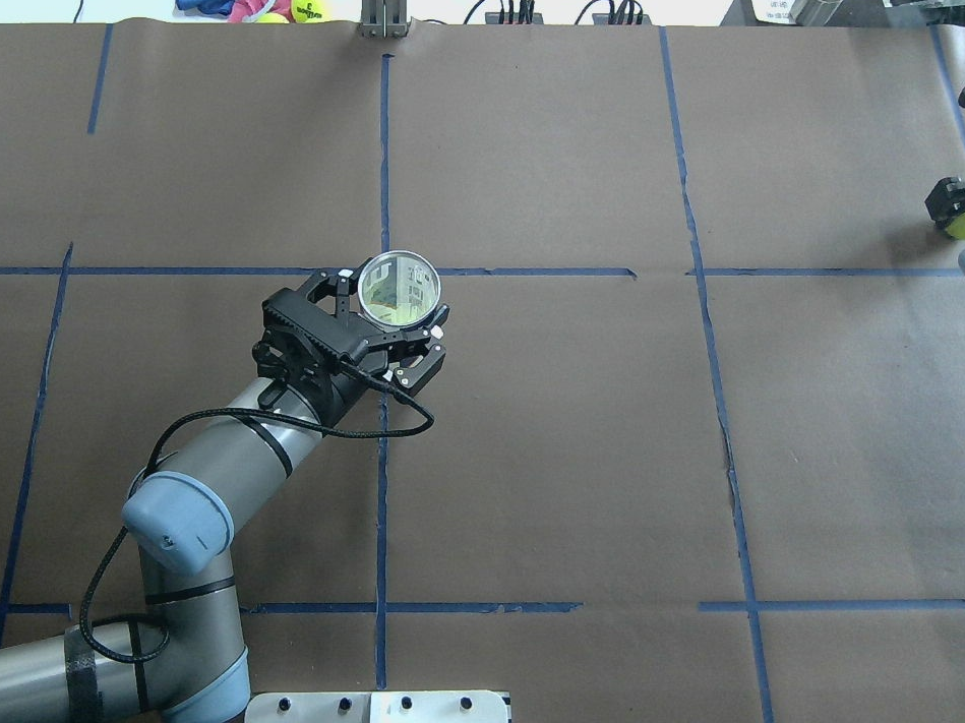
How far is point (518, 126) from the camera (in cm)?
97.8
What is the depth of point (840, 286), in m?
0.895
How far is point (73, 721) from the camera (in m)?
0.539
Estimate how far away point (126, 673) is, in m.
0.553
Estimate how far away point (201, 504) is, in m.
0.505
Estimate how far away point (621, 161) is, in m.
0.960
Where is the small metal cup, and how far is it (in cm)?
(810, 8), 107.6 cm
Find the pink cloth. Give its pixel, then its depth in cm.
(247, 6), 115.9 cm
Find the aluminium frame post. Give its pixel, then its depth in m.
(383, 13), 0.992 m
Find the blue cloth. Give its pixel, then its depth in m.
(210, 4), 1.175 m
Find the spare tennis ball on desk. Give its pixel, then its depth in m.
(307, 8), 1.120 m
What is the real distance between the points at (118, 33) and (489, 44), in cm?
53.5
